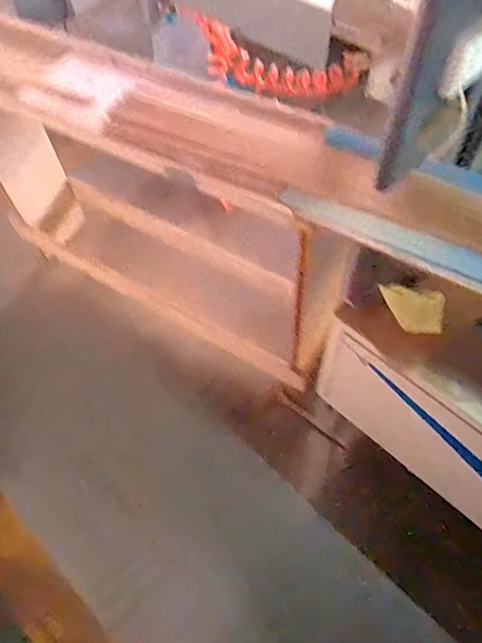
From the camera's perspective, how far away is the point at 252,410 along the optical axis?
1515 millimetres

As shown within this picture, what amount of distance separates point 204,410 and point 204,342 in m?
0.210

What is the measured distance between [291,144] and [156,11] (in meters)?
1.052

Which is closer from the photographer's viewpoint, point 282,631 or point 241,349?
point 282,631

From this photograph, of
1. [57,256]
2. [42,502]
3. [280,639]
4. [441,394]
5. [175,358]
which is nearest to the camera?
[441,394]

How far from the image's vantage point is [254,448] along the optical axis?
151.3 cm

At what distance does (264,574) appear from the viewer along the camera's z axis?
1.306 m

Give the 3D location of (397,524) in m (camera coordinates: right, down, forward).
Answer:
(0.437, 0.570, 1.398)

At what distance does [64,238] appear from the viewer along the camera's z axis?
1.739 metres

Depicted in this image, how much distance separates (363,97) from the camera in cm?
134.7

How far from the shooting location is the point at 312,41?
136.1cm

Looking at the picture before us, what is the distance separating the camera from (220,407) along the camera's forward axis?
4.968 ft

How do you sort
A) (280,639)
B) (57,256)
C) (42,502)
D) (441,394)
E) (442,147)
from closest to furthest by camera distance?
(442,147) < (441,394) < (280,639) < (42,502) < (57,256)

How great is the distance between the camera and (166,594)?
4.142 feet

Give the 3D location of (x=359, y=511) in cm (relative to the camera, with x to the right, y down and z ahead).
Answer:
(34.3, 55.1, 144.0)

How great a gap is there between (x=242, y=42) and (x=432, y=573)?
1.676 m

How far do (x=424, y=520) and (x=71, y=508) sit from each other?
975 millimetres

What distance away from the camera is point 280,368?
1.487 m

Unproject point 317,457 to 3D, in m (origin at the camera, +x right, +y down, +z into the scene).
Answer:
(0.227, 0.407, 1.483)

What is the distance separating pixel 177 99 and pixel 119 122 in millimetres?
145

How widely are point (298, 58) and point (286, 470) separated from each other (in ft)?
3.965

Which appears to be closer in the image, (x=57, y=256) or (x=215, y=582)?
(x=215, y=582)
